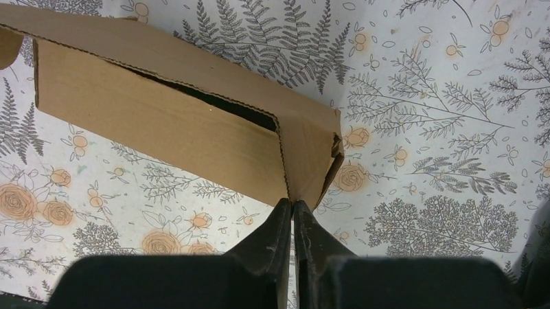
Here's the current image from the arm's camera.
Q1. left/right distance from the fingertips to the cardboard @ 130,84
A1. Left 9 cm

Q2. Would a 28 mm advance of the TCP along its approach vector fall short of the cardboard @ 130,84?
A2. Yes

